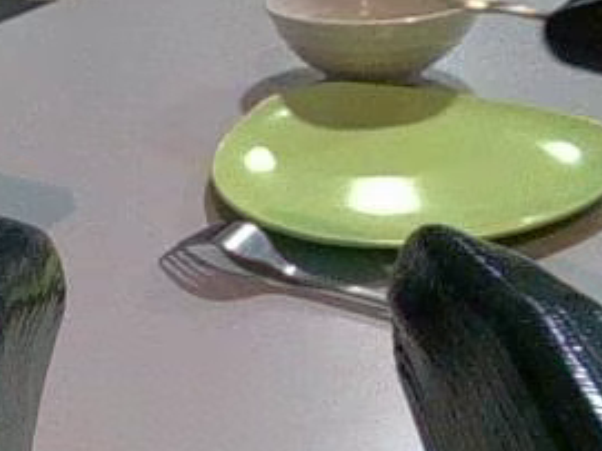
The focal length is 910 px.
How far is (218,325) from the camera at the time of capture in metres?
0.394

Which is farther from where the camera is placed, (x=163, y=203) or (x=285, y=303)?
(x=163, y=203)

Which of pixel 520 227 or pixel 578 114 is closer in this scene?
pixel 520 227

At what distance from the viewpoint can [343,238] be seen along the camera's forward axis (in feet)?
1.417

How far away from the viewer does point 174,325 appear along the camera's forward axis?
0.396 meters

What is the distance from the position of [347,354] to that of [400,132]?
0.705 feet

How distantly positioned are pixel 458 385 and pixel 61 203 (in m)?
0.449

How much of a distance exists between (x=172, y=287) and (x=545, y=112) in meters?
0.265

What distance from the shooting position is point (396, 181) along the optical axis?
0.503 metres

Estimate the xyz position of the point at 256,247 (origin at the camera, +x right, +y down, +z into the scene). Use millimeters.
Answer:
(-22, 11, 434)

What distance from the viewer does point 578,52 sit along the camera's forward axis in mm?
274

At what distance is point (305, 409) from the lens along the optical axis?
346 mm

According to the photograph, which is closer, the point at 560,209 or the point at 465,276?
the point at 465,276

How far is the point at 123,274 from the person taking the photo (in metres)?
0.435

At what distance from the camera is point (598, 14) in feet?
0.873

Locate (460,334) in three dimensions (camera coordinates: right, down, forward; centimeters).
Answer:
(1.4, 1.0, 8.8)
